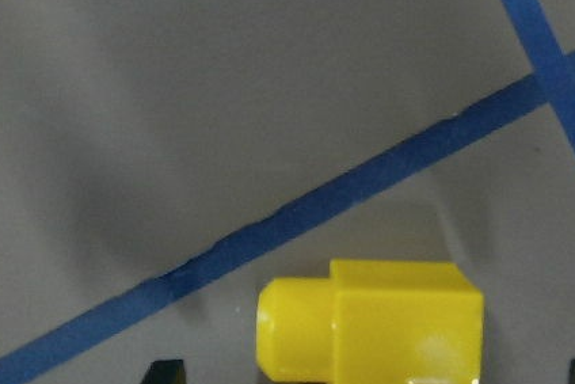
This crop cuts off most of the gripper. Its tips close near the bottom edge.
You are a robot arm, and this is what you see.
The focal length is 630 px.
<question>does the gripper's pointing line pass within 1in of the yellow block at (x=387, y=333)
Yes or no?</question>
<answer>yes</answer>
